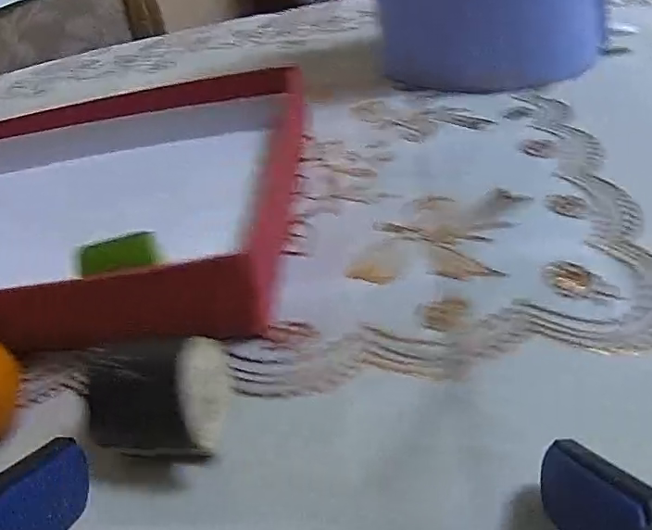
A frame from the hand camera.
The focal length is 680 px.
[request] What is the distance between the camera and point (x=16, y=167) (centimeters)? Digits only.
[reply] 40.5
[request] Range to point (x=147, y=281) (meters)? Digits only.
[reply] 0.218
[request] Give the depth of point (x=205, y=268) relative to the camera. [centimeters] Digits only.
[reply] 21.5
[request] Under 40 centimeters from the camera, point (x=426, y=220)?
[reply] yep
